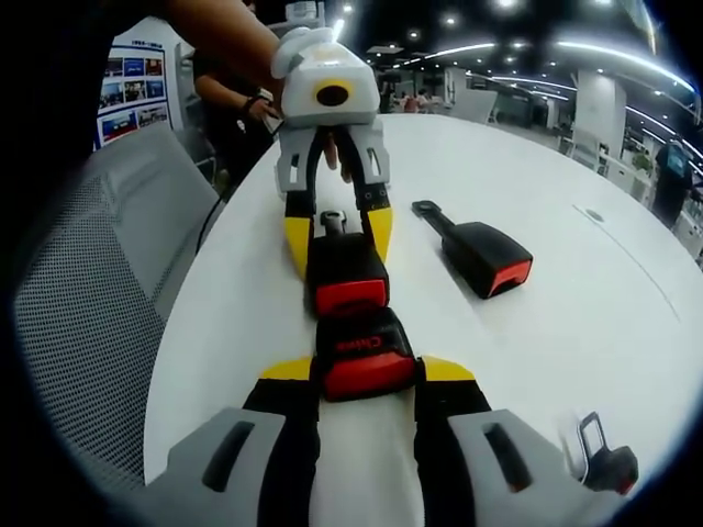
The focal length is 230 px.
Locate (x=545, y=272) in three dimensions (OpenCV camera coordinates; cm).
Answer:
(18.3, 1.3, 17.6)

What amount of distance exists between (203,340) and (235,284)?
64mm

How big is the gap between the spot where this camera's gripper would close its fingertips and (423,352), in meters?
0.036

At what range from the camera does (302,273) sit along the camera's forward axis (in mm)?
186

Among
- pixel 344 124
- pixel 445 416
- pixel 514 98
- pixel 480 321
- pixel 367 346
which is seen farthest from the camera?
pixel 514 98

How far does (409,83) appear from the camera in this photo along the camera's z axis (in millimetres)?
4414

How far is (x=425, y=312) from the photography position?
0.158 metres

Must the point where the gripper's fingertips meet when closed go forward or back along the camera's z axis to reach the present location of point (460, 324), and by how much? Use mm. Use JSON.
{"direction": "forward", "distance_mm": 21}

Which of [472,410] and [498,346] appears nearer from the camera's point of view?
[472,410]

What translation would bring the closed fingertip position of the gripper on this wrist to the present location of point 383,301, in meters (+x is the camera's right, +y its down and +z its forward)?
(0.011, -0.035, 0.023)

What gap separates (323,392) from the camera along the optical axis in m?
0.105

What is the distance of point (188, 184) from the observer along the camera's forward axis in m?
0.272

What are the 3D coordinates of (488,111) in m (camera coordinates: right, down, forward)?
(0.802, -0.931, 1.073)

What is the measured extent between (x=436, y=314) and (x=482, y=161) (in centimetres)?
46.9

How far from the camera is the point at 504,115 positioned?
3.848m

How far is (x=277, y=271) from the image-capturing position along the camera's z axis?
0.204m

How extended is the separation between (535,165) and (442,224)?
537 millimetres

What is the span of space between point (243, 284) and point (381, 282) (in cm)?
12.9

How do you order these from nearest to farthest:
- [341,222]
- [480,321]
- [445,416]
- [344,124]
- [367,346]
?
[445,416] → [367,346] → [480,321] → [344,124] → [341,222]

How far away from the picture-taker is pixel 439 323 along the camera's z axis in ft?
0.491

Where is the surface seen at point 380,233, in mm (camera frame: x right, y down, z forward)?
(17, -22, 187)

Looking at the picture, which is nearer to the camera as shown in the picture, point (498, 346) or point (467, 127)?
point (498, 346)

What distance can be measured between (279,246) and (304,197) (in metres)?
0.081

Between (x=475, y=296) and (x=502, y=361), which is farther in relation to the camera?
(x=475, y=296)

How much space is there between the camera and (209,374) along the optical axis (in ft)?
0.397

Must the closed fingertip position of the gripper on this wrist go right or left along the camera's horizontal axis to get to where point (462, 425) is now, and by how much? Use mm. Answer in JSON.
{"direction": "right", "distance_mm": 27}

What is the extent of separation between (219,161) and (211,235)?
1.494 m
